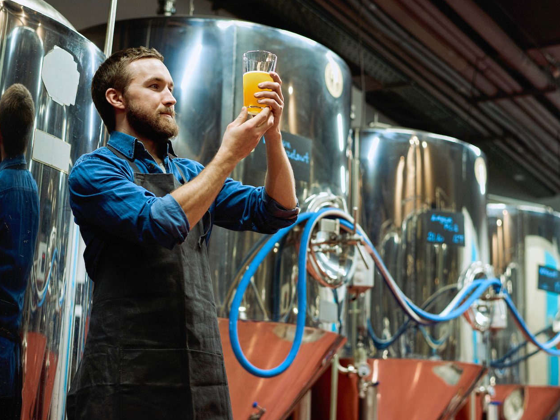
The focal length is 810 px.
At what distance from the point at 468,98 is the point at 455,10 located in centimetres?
179

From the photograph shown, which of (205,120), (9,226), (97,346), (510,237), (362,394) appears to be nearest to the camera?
(97,346)

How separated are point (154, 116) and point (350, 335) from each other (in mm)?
2970

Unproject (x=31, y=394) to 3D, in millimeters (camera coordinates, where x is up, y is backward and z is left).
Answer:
(-567, -2487, 763)

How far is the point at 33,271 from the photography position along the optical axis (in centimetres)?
251

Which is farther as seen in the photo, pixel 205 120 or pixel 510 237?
pixel 510 237

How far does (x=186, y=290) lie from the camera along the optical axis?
194cm

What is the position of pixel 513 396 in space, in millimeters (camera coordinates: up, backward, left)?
(-1431, -6204, -1798)

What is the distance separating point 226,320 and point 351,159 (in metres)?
1.97

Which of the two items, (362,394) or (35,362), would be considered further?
(362,394)

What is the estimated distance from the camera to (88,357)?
1.89m

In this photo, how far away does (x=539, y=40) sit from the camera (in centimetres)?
666

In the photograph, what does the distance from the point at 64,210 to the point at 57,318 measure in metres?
0.35

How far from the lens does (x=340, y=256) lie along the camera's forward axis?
3774 millimetres

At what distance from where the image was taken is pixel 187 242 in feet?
6.59

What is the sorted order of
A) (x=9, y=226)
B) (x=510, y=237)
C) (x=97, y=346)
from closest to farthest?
(x=97, y=346), (x=9, y=226), (x=510, y=237)

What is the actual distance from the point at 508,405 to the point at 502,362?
0.35 m

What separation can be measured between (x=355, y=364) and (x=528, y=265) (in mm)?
2552

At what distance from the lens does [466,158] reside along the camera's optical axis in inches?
204

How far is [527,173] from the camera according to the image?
9689mm

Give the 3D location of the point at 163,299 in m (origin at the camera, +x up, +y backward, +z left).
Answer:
(-0.21, -1.91, 0.28)

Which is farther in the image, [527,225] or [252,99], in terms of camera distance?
[527,225]

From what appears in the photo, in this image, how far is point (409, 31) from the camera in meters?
5.94
